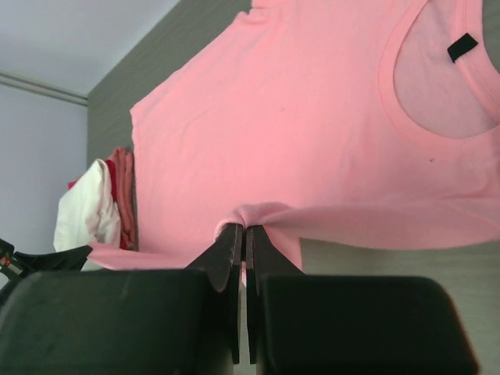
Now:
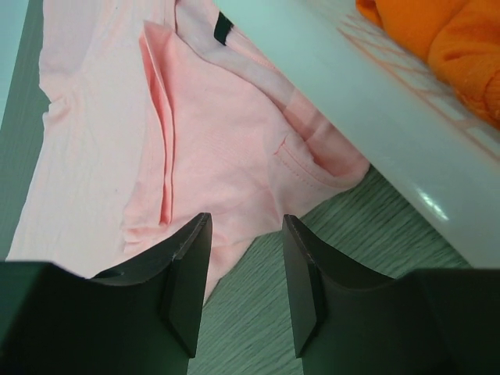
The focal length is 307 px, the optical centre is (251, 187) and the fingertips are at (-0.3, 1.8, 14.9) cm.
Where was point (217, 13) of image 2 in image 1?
[463, 32]
